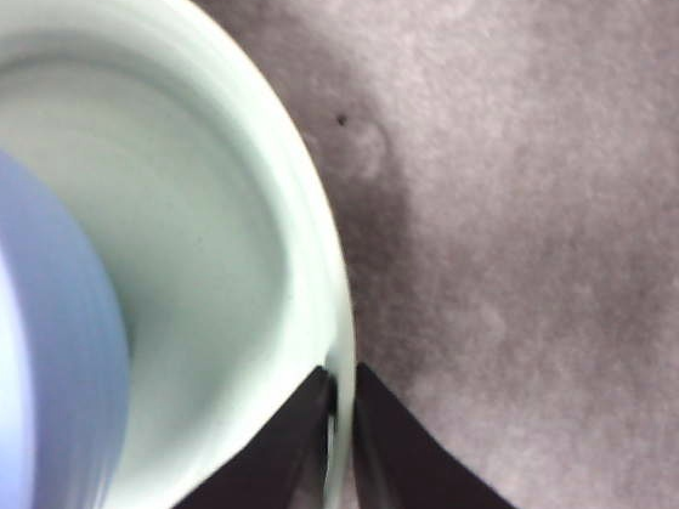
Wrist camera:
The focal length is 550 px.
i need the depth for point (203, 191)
14.5 centimetres
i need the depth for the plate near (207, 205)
14.5 centimetres
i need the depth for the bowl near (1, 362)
12.3 centimetres
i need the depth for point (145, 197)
14.9 centimetres
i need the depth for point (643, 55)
12.3 centimetres
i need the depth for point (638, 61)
12.3 centimetres
